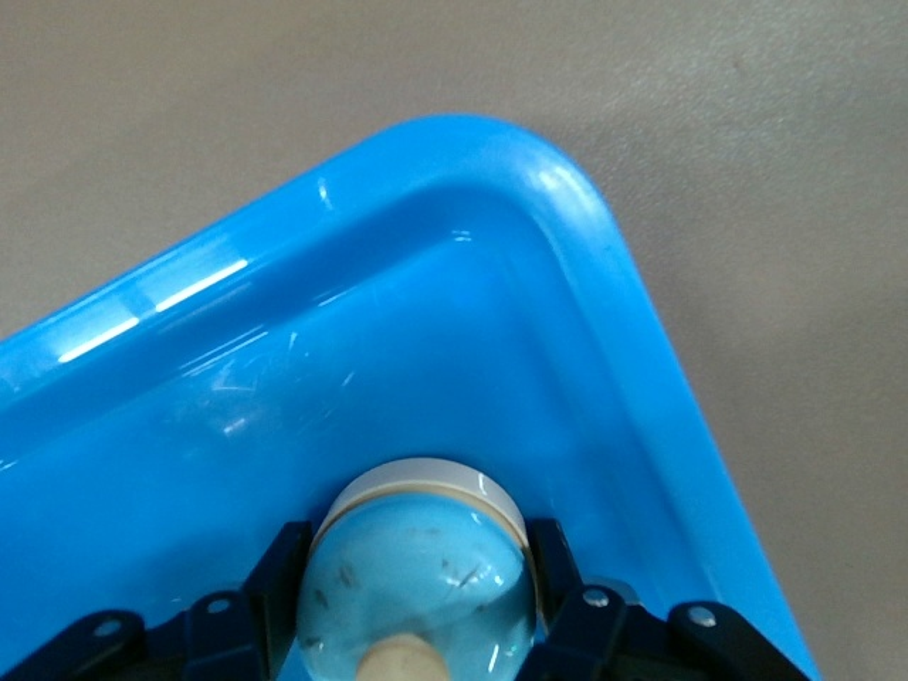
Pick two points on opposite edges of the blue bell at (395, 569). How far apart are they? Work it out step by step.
Real size ≈ 5.4 cm
Edge pixels: (305, 569), (534, 569)
Size in the image = 534 − 305 = 229 px
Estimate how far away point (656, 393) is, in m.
0.117
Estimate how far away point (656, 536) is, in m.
0.142
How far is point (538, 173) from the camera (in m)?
0.112
